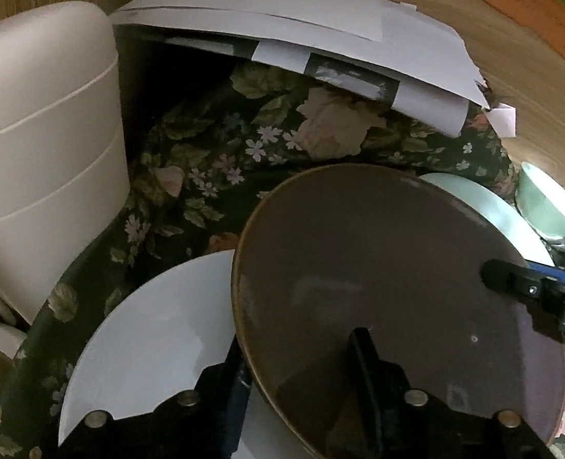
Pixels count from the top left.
- Which of the two, the spot at pixel (479, 110) or the spot at pixel (97, 317), is further from the camera?
- the spot at pixel (479, 110)
- In this picture, how far from the camera is the spot at pixel (424, 74)?
- 12.2 centimeters
- How much distance separates the camera from the spot at pixel (152, 362)?
- 11.5 centimeters
- Say which is more distant from the camera: the spot at pixel (501, 249) or the spot at pixel (309, 70).
- the spot at pixel (501, 249)
- Distance from the spot at pixel (424, 74) to the spot at pixel (152, 362)?
- 17.4 centimeters
